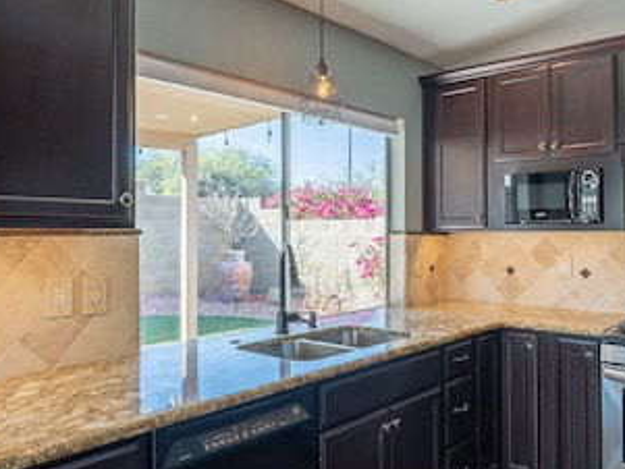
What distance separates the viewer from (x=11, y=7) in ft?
4.99

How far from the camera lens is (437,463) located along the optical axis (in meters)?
2.76

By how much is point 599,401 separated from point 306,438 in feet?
5.51

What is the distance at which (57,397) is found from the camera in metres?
1.70

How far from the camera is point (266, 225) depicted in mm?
3200

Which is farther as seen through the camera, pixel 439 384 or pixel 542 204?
pixel 542 204

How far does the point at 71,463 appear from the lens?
4.54ft

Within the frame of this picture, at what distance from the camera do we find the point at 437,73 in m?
3.84

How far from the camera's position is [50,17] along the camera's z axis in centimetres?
161

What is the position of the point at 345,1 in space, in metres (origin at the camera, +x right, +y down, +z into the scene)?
(0.17, -1.22, 2.99)

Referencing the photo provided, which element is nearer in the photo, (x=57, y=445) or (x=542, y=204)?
(x=57, y=445)

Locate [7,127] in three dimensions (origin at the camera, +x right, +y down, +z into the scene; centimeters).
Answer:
(-81, -28, 151)

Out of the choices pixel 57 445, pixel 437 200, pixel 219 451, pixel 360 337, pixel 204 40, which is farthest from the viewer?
pixel 437 200

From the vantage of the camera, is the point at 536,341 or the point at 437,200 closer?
the point at 536,341

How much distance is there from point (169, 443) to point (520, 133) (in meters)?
2.75

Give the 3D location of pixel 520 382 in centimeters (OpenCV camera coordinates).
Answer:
(112, 80, 316)

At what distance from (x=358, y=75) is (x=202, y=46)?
46.1 inches

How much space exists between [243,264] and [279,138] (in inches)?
28.5

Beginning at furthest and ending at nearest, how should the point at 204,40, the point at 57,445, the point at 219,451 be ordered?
1. the point at 204,40
2. the point at 219,451
3. the point at 57,445

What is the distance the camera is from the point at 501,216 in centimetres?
353

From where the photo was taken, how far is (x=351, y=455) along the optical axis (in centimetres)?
227

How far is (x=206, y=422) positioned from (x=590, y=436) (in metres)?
2.16

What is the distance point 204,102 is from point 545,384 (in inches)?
89.9
